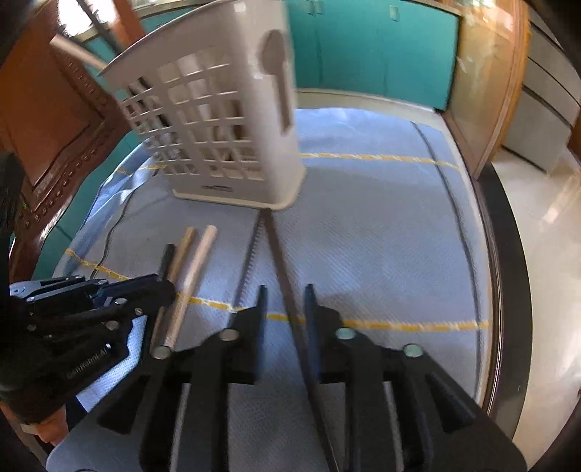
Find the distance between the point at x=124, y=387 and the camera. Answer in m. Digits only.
0.044
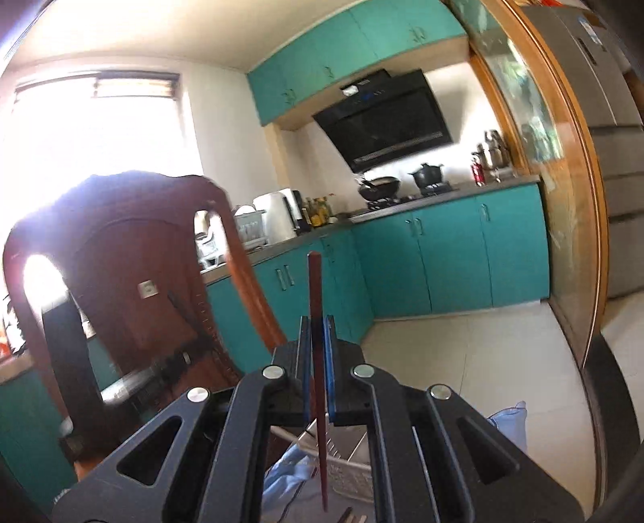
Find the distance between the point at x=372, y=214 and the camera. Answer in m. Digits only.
1.540
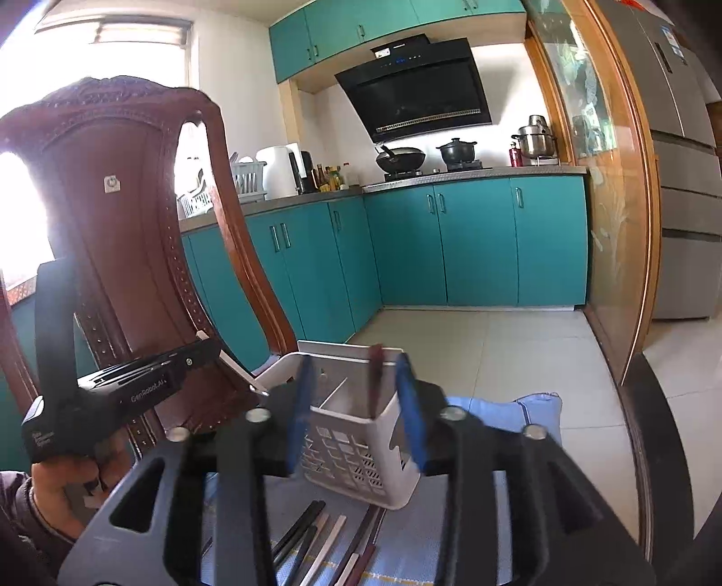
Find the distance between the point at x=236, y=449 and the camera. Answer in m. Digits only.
0.069
